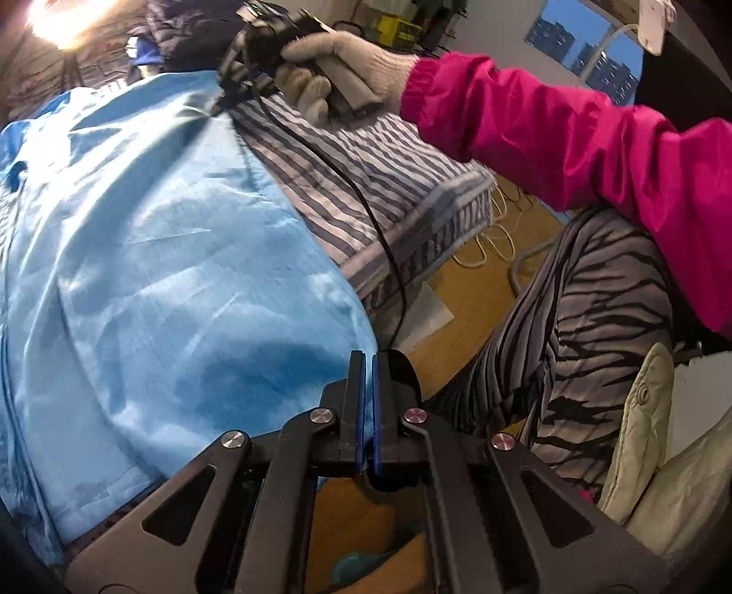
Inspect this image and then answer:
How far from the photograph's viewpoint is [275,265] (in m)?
0.20

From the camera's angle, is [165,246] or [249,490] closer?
[249,490]

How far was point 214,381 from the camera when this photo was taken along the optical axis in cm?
15.2

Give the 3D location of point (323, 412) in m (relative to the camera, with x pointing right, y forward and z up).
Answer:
(-0.013, 0.081, -0.038)

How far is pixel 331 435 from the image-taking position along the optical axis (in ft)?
0.25

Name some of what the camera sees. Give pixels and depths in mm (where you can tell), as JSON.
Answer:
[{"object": "black cable", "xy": [366, 205]}, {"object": "pink sleeve", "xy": [572, 137]}, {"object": "large light-blue garment", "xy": [159, 256], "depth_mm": 183}, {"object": "striped bed cover", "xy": [366, 182], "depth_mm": 309}]

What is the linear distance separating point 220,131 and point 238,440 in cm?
32.2

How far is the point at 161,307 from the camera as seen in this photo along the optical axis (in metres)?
0.16

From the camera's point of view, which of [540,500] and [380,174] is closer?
[540,500]

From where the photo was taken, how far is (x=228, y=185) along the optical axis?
22.3cm

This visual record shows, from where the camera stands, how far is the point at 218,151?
242 millimetres

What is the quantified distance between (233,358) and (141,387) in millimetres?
74

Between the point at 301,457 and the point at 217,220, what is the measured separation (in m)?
0.20

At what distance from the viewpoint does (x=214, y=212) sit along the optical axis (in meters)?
0.21

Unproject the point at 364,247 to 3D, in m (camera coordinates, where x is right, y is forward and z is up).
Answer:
(0.000, 0.268, 0.042)

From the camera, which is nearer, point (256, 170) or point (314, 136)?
point (256, 170)

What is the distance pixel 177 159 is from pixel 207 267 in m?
0.15

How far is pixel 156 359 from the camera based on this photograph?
5.78 inches
